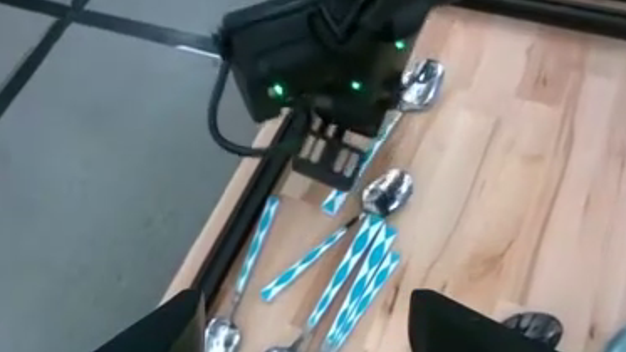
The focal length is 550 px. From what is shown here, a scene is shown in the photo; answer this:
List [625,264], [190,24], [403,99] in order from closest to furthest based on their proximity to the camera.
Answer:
1. [625,264]
2. [403,99]
3. [190,24]

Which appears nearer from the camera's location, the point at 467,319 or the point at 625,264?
the point at 467,319

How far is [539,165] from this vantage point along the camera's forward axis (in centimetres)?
53.5

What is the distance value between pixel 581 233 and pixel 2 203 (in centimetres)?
159.8

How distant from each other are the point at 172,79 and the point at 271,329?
1450mm

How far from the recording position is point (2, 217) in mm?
1544

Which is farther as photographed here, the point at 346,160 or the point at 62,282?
the point at 62,282

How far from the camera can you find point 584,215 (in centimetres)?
50.4

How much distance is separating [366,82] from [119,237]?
1251 millimetres

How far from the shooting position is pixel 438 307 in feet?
0.32

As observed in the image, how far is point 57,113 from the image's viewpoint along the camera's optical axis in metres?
1.74

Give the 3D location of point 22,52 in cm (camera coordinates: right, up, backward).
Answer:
(-105.3, 44.9, -190.7)

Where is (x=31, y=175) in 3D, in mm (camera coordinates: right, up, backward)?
(-879, 5, -1618)

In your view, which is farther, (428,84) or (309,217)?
(428,84)

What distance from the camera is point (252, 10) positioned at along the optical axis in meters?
0.33

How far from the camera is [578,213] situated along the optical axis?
506 mm

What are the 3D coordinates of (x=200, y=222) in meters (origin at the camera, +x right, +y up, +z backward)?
(-0.315, -0.129, -1.491)

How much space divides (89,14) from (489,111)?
5.956ft

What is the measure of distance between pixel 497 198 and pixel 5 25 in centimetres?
207.5

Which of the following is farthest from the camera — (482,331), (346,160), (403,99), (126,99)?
(126,99)

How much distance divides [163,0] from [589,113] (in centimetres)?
173.4

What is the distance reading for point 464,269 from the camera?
1.588ft

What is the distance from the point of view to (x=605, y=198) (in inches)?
20.16
